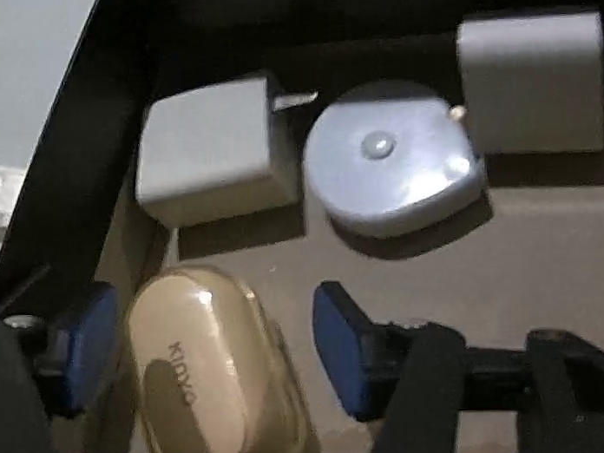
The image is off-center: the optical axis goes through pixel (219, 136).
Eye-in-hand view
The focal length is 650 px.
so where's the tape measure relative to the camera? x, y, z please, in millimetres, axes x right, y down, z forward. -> (54, 7, 194)
